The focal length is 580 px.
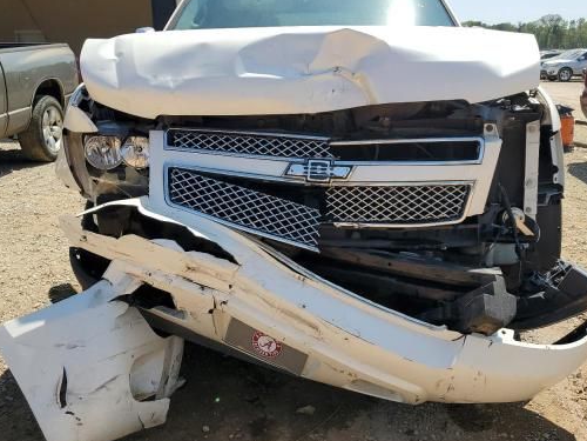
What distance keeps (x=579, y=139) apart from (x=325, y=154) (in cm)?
885

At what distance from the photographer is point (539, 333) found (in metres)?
3.34

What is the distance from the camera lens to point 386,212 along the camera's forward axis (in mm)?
2211

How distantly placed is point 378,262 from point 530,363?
2.19ft

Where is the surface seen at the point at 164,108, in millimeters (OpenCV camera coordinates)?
(-492, -428, 2240)

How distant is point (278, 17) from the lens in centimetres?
368

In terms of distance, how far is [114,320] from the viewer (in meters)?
2.32

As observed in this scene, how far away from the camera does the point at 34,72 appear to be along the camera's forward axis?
6820mm

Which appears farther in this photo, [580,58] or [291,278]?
[580,58]

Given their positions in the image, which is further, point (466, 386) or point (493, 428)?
point (493, 428)

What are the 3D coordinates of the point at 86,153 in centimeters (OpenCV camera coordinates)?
(-89, -29, 253)

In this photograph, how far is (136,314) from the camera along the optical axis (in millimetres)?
2403

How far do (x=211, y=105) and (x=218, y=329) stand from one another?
854 millimetres

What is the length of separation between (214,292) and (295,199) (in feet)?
1.57

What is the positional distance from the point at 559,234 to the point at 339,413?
132 cm

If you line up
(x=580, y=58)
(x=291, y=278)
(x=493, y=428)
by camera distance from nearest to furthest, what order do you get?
(x=291, y=278)
(x=493, y=428)
(x=580, y=58)

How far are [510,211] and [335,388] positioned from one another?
1.20 metres

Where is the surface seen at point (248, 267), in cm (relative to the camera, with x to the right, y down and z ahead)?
(-16, 16, 203)

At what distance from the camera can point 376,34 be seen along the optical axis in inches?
87.0

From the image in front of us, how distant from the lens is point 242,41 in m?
2.28

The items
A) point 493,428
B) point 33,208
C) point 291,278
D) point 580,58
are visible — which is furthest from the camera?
point 580,58

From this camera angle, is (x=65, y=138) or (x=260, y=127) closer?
(x=260, y=127)

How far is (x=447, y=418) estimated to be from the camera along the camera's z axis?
266 cm
